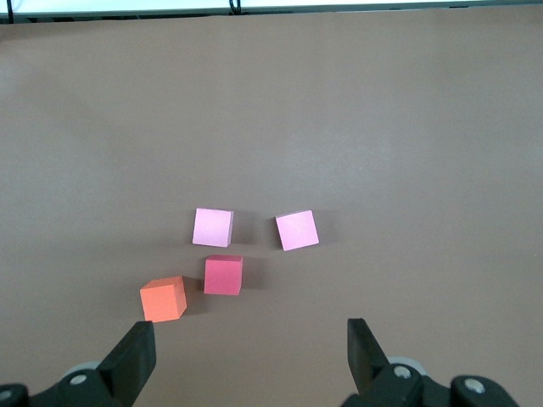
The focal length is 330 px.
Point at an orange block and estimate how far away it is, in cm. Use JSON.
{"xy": [163, 296], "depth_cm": 56.5}
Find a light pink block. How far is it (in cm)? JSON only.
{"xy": [297, 226], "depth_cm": 56.6}
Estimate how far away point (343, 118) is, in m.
0.619
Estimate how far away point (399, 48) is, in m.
0.615
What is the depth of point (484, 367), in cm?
63.1
